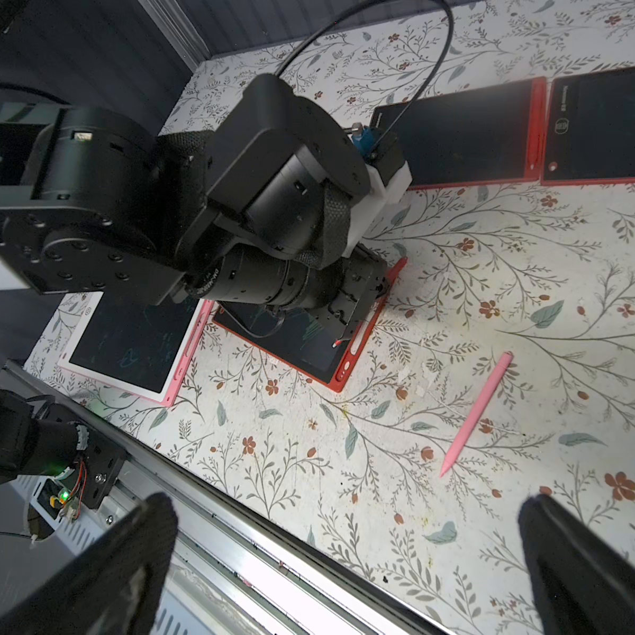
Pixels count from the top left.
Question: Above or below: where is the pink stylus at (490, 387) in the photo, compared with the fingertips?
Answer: above

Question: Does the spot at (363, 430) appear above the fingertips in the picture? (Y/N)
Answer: Y

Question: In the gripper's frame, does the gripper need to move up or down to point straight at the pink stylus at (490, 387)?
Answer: down

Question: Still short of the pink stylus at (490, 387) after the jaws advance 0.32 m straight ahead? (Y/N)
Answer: N

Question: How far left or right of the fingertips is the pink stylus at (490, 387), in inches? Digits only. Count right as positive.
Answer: 4.8

